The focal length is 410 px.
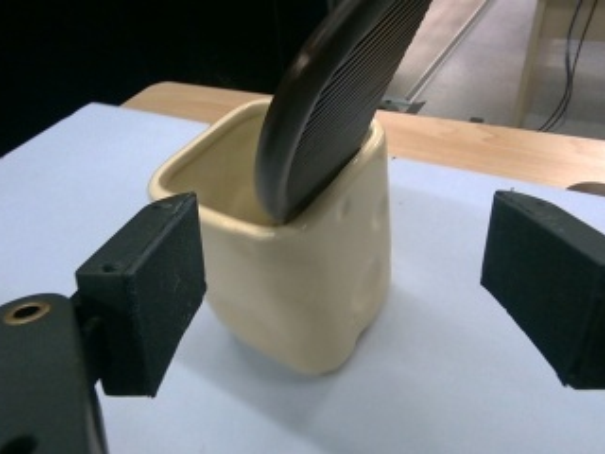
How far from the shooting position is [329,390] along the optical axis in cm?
21.1

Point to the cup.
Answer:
(312, 292)

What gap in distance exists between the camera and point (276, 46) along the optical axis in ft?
4.18

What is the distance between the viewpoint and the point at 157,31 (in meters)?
1.26

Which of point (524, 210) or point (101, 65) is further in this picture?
point (101, 65)

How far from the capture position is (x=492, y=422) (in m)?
0.19

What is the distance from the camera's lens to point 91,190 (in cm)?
38.2

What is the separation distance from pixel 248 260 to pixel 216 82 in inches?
56.96

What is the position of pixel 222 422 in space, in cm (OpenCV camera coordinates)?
(-4.0, 9.9, 20.8)

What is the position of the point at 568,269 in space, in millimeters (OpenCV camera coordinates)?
(51, 8, 77)

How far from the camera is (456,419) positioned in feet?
0.62

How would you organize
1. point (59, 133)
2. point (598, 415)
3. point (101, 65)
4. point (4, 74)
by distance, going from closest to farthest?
point (598, 415), point (59, 133), point (4, 74), point (101, 65)

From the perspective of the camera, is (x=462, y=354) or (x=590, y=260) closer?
(x=590, y=260)

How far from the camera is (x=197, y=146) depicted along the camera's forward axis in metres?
0.19

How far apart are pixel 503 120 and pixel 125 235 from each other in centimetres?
165.7

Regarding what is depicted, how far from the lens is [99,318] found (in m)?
0.07

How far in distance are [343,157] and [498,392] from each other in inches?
5.49

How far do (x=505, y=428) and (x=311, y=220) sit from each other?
0.448 feet
